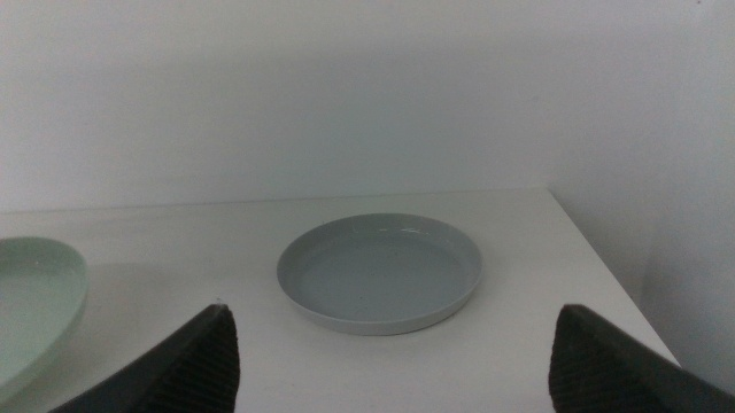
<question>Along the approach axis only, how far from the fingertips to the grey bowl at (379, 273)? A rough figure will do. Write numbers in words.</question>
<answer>Thirteen inches.</answer>
